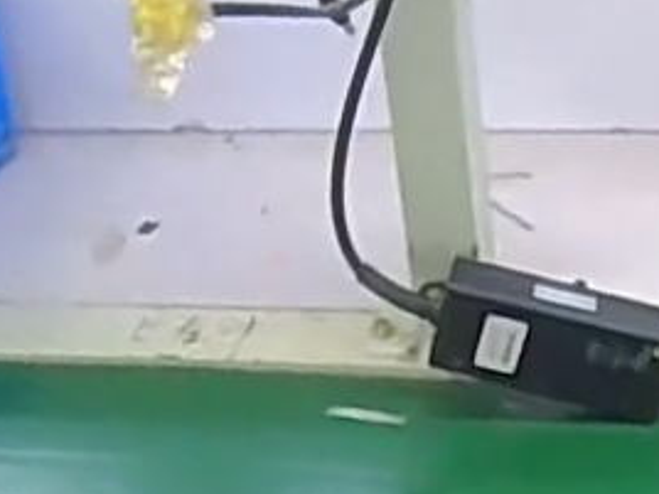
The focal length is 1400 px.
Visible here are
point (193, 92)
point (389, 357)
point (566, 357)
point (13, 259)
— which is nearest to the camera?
point (566, 357)

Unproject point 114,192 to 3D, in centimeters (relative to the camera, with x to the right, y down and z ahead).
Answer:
(-14.7, -3.7, 97.8)

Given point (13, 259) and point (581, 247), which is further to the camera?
point (13, 259)

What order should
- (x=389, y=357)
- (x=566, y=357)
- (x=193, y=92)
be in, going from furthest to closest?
1. (x=193, y=92)
2. (x=389, y=357)
3. (x=566, y=357)

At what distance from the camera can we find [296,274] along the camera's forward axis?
33.51 inches

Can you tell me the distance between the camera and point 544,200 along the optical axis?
0.86 metres

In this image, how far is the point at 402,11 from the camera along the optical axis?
634mm

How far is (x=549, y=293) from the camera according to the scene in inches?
25.92

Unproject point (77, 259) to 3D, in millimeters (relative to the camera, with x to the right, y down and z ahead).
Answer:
(-157, 7, 895)

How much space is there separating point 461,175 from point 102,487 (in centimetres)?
23.0

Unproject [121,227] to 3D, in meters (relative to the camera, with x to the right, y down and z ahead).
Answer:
(-0.135, -0.013, 0.931)

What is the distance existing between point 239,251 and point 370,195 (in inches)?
8.54

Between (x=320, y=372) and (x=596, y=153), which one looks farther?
(x=596, y=153)

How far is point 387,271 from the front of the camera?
703mm

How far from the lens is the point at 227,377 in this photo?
0.76m

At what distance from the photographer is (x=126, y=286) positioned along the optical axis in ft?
2.83

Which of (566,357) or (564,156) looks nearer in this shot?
(566,357)

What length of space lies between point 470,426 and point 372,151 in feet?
0.48

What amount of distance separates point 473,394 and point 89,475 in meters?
0.19

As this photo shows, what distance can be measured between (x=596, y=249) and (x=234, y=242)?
234 millimetres

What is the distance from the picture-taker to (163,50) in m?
0.26

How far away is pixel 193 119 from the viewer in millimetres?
1067
